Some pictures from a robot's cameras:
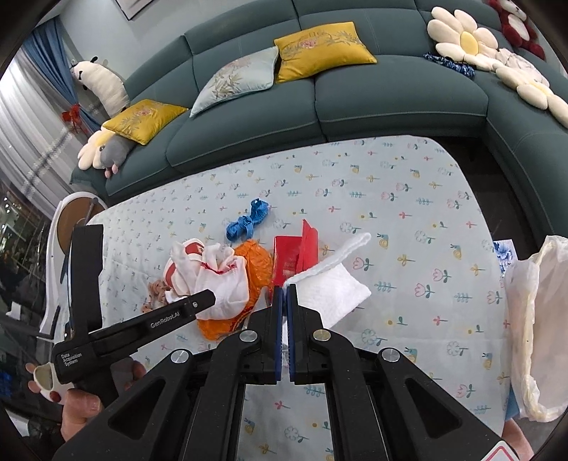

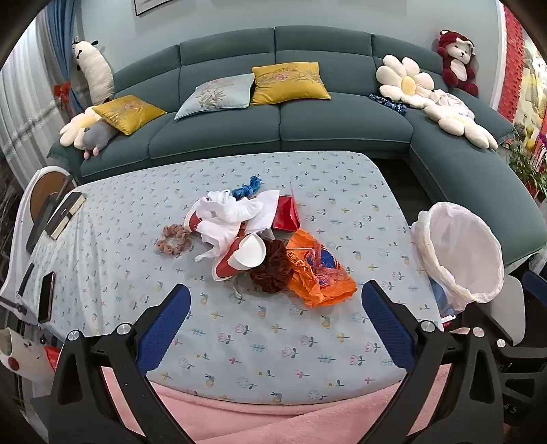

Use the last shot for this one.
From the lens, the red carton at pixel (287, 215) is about 37 cm away.
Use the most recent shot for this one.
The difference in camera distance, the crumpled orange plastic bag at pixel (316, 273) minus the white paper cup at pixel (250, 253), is 4 cm.
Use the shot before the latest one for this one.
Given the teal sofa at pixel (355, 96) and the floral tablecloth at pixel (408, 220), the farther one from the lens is the teal sofa.
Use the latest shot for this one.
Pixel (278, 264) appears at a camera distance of 31 cm.
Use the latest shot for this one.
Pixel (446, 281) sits 26 cm from the camera.
